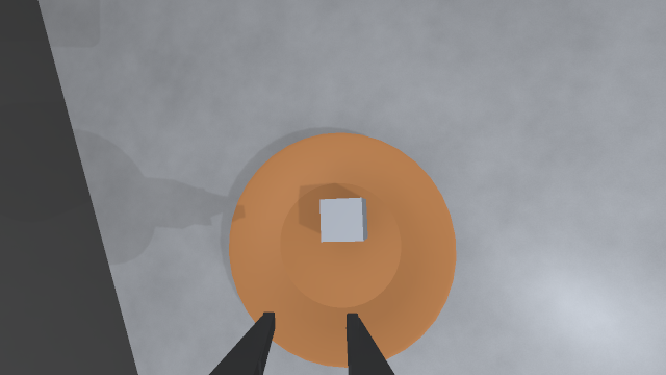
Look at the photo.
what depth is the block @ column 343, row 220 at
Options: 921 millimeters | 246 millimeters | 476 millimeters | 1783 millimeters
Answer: 246 millimeters
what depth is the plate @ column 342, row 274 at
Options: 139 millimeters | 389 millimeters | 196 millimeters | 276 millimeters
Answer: 276 millimeters
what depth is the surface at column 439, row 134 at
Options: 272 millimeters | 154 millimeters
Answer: 272 millimeters
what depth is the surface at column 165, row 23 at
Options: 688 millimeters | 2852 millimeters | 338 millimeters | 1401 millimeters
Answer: 338 millimeters
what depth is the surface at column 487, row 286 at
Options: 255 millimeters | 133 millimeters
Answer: 255 millimeters
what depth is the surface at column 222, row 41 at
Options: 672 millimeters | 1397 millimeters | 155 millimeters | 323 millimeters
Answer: 323 millimeters
